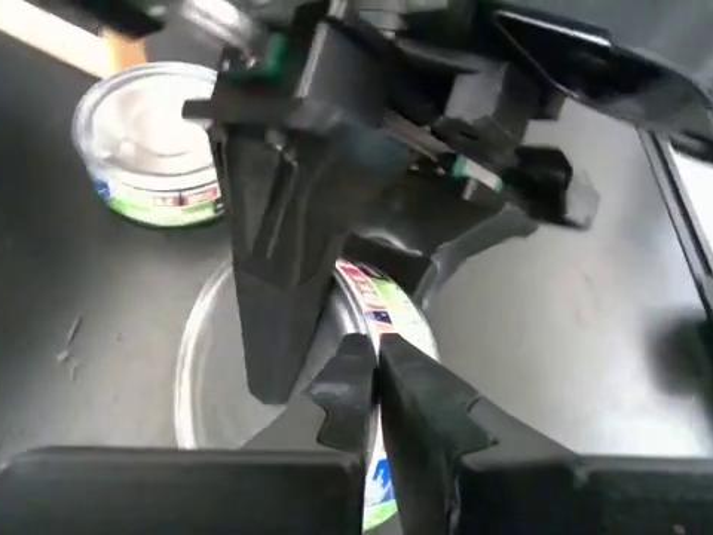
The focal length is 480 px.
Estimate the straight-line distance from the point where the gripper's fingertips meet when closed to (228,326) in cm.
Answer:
4.7

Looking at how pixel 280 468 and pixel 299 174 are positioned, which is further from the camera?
pixel 299 174

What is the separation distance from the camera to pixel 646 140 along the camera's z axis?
365 mm

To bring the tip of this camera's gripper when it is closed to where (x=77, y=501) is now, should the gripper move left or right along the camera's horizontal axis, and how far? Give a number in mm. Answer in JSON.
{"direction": "left", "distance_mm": 21}

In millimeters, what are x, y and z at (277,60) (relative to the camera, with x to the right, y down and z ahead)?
(-16, -40, 93)

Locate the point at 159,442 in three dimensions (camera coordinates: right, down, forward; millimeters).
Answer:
(-78, 69, 182)

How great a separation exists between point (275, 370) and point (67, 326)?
0.127 metres

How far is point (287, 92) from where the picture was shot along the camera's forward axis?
0.090 metres

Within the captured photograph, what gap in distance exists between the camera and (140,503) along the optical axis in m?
0.033

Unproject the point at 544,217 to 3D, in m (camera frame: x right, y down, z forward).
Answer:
(0.063, -0.017, 0.167)

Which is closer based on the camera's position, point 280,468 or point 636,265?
point 280,468

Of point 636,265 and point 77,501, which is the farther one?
point 636,265

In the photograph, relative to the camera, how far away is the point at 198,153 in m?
0.216

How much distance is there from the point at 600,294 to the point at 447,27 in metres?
0.222

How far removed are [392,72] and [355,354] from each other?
0.206 ft

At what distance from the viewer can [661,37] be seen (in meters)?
0.085

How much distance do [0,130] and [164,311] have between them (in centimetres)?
13.6

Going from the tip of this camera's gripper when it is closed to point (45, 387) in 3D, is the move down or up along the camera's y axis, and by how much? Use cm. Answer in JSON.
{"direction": "down", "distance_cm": 2.8}

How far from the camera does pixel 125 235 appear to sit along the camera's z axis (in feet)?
0.729

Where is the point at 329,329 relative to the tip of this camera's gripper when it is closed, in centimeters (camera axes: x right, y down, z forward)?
(-0.8, -0.4, 1.3)

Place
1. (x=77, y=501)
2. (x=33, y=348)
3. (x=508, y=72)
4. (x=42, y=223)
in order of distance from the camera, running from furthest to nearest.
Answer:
(x=42, y=223), (x=33, y=348), (x=508, y=72), (x=77, y=501)

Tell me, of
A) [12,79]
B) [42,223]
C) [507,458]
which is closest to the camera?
[507,458]

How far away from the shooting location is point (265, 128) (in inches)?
3.78

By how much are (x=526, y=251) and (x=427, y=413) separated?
231 millimetres

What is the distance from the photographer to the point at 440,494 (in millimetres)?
65

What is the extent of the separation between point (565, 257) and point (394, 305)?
0.197 meters

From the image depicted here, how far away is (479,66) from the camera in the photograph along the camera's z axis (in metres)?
0.114
